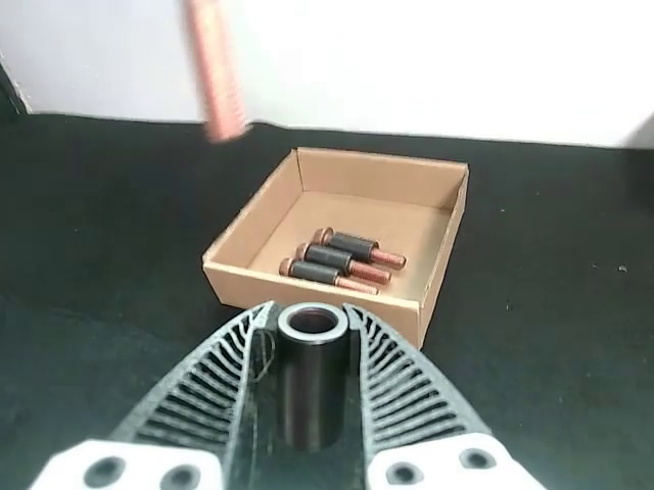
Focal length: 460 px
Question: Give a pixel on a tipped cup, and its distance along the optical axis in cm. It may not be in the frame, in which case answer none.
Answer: none

Question: Roughly how much farther back than the spot at (x=520, y=176) is the spot at (x=45, y=177)? (in cm)
Answer: 10.6

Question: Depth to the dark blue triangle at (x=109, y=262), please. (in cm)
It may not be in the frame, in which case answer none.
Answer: none

Question: Point to the box, then give the depth in cm. It may not be in the frame, in which case answer none.
Answer: (x=257, y=240), 37.0 centimeters

Question: Who's farther from the camera here, the black sleeve at (x=309, y=379) or the spot at (x=512, y=418)? It may not be in the frame, in which case answer none.
Answer: spot at (x=512, y=418)

